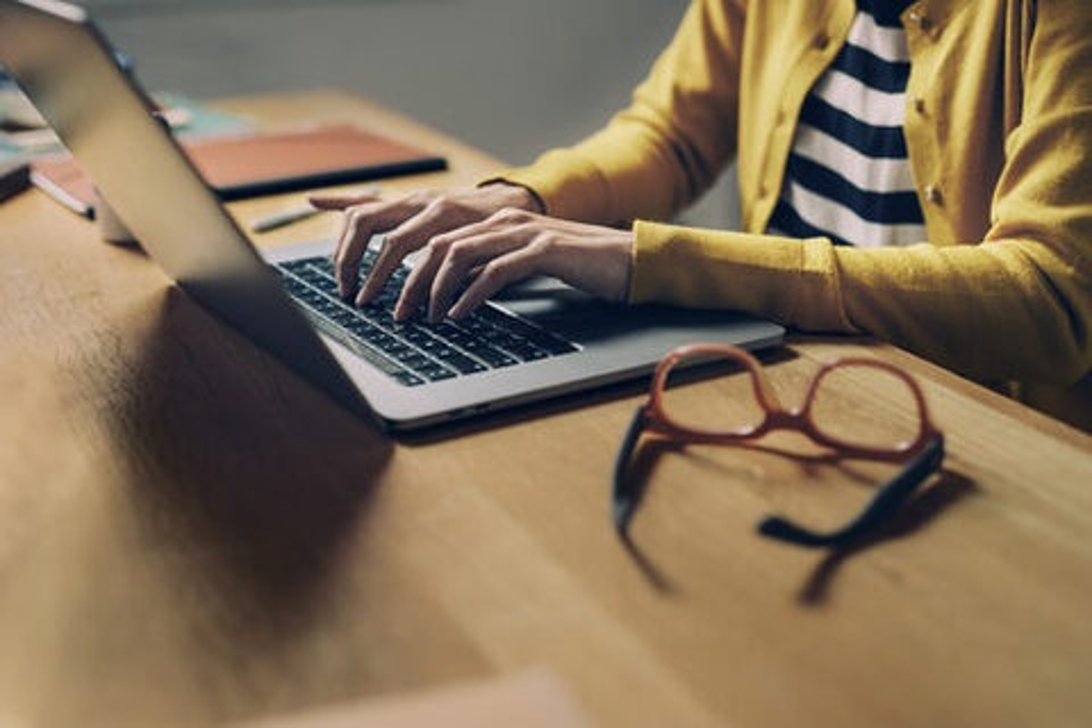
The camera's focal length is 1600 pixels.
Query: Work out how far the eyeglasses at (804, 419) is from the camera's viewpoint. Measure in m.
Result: 0.680 meters from the camera.
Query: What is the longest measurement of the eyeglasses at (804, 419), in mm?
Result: It's about 136 millimeters long.
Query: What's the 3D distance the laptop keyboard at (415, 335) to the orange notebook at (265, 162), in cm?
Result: Looks like 39.7 centimeters.
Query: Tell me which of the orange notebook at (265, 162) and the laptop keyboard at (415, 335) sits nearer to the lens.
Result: The laptop keyboard sits closer.
